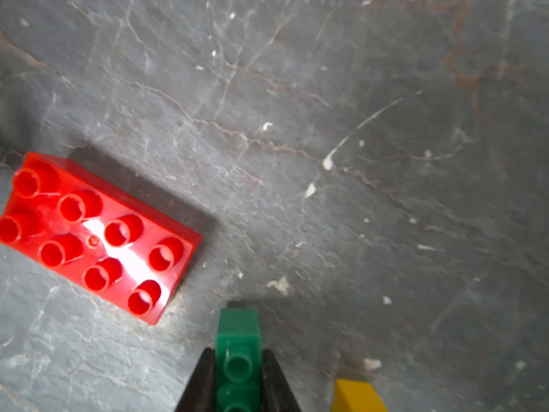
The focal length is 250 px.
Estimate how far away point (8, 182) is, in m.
0.10
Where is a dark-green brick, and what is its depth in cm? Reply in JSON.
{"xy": [239, 330], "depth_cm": 8.6}
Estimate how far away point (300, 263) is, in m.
0.10
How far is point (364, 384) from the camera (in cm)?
10.7
